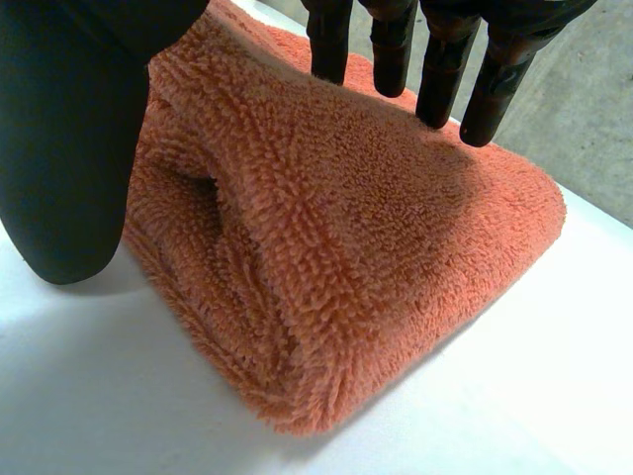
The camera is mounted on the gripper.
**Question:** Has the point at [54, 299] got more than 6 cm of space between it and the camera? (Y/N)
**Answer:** Y

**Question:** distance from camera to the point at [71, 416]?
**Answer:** 7.8 cm

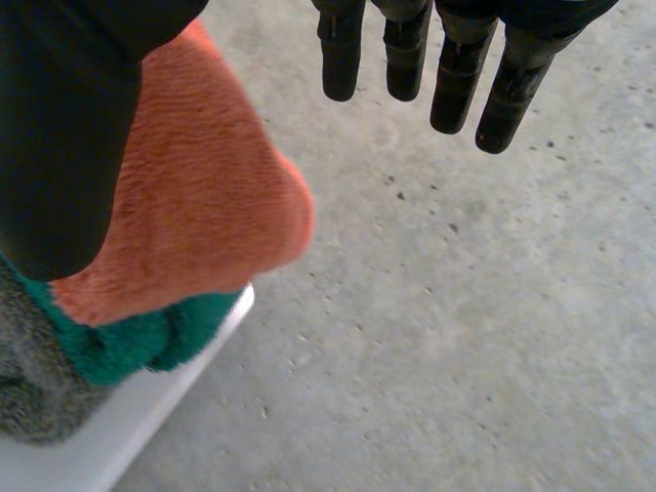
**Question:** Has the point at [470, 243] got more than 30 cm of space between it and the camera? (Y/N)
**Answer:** Y

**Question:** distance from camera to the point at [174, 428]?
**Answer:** 56.0 cm

